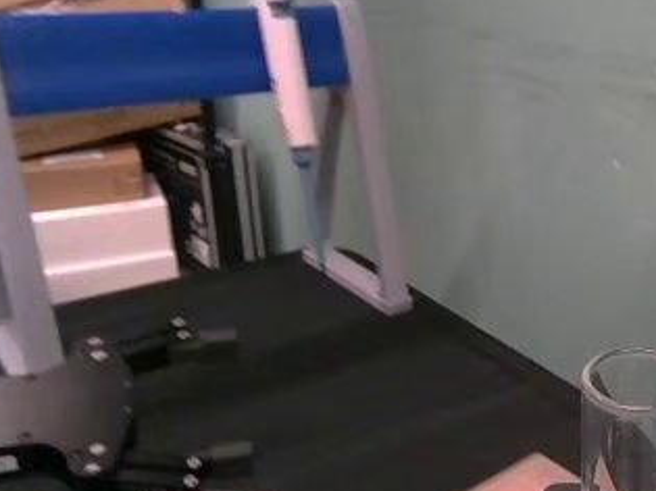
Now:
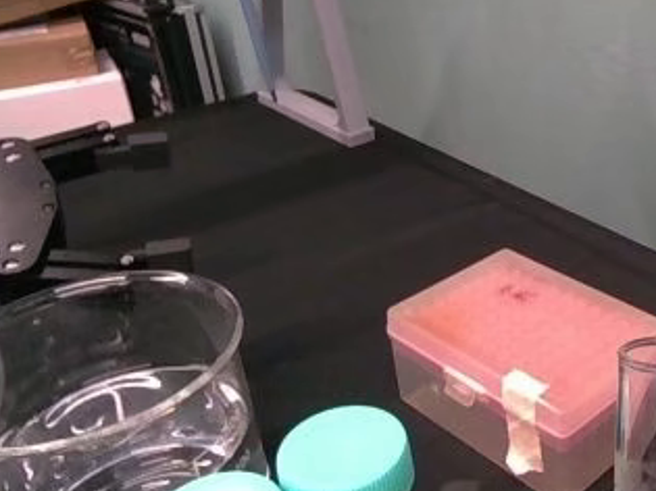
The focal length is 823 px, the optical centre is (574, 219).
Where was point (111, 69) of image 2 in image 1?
[157, 194]
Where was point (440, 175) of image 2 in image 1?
[474, 353]
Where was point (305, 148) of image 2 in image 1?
[346, 315]
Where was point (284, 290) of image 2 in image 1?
[322, 471]
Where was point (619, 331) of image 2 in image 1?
out of view
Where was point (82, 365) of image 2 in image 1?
out of view
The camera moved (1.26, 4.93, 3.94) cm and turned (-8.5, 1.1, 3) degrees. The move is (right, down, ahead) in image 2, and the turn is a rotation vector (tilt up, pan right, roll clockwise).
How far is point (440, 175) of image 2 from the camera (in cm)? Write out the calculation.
In image 1: (474, 353)
Lens distortion: small
Corrected for the turn = (474, 353) rotated by (8.5, -1.1, -3) degrees = (463, 235)
Shift in y = 235 - 175 = 60 px
Pixels from centre = 235 - 219 = 16 px
Depth = (focal length × move down - pixels from centre × move ahead) / shift = (823 × 4.93 - 16 × 3.94) / 60 = (4057.39 - 63.04) / 60 = 3994.35 / 60 = 66.6 cm
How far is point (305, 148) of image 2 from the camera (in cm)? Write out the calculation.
In image 1: (346, 315)
Lens distortion: small
Corrected for the turn = (346, 315) rotated by (8.5, -1.1, -3) degrees = (333, 205)
Shift in y = 205 - 148 = 57 px
Pixels from centre = 205 - 219 = -14 px
Depth = (focal length × move down - pixels from centre × move ahead) / shift = (823 × 4.93 - (-14) × 3.94) / 57 = (4057.39 - (-55.16)) / 57 = 4112.55 / 57 = 72.2 cm
